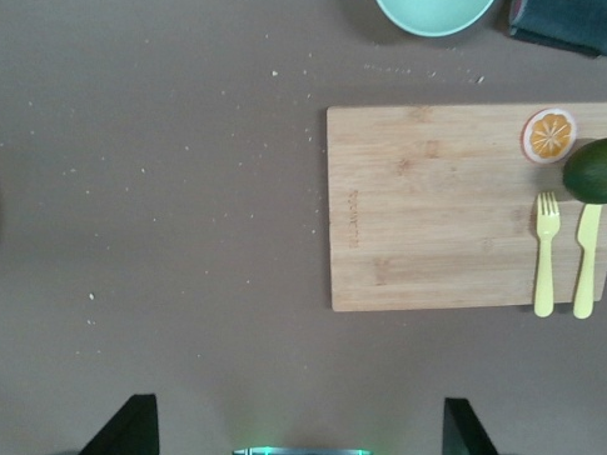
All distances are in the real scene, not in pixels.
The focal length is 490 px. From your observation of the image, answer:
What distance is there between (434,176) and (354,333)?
22.1 cm

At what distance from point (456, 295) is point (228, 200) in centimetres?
28.6

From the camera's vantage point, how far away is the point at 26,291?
0.59 meters

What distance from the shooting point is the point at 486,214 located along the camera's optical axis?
0.52m

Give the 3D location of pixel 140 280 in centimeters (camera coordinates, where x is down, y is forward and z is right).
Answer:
(6.3, 58.3, -19.1)

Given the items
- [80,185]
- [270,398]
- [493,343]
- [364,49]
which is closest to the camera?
[364,49]

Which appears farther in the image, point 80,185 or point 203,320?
point 203,320

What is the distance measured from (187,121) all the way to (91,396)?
39.0cm

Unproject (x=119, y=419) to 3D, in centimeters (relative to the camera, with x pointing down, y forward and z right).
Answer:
(5.2, 13.4, -5.0)

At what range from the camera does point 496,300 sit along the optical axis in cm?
56.4

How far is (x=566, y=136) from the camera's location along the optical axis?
487mm

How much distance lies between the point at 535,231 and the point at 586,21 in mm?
220

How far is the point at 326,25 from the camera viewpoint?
476mm

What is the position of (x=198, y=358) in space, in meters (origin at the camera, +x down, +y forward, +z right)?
(0.166, 0.621, -0.132)

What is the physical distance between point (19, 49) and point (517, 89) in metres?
0.50

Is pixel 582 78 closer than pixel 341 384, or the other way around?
pixel 582 78

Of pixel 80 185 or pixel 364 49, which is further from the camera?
pixel 80 185

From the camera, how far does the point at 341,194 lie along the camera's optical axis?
521 millimetres

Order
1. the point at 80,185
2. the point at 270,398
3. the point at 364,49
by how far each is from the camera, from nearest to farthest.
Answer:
the point at 364,49
the point at 80,185
the point at 270,398

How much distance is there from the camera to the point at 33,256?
57.6 centimetres

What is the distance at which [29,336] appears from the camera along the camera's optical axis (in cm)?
61.6

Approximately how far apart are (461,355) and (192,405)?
14.17 inches

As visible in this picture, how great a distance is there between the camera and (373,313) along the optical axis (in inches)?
23.20
